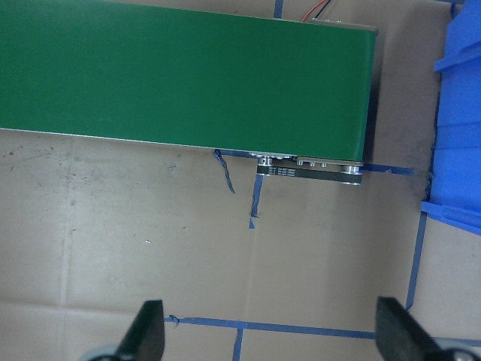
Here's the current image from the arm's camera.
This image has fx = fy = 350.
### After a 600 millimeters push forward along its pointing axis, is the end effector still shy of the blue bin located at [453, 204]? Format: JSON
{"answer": false}

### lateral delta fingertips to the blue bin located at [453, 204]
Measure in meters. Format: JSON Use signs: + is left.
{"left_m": -0.247}

